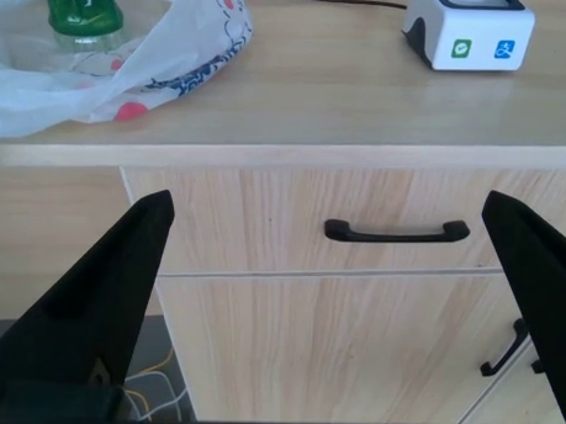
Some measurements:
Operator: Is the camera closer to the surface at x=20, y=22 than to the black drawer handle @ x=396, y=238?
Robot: no
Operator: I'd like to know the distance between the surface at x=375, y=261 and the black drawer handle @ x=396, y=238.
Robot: It's about 2.2 inches.
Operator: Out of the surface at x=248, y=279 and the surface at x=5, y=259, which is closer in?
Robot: The surface at x=248, y=279 is the nearer one.
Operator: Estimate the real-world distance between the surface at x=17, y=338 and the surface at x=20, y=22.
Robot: It's about 17.4 inches.
